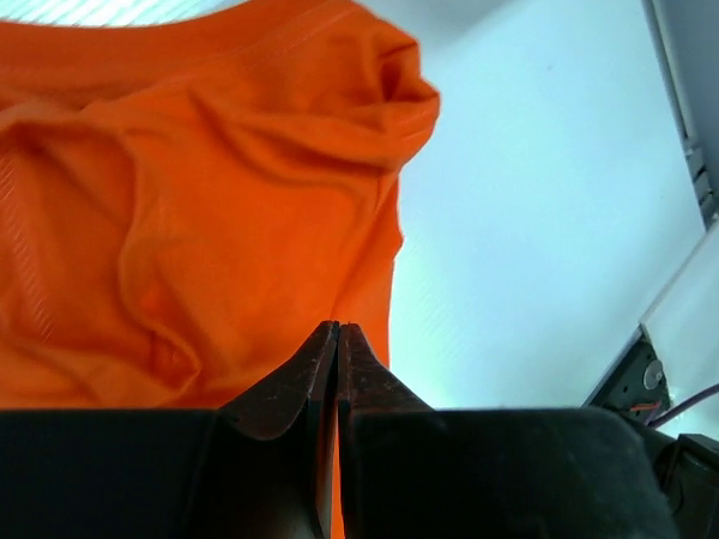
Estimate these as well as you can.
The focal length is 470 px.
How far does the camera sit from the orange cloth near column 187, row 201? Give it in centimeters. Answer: The depth is 20.6 centimeters.
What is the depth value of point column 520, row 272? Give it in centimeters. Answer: It's roughly 33.8 centimeters from the lens.
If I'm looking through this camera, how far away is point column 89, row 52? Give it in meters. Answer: 0.185 meters or so.
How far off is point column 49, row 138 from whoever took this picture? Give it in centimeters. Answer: About 17.7 centimeters.
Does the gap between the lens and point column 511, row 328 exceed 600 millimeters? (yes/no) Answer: No.
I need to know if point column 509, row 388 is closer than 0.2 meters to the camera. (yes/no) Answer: No.
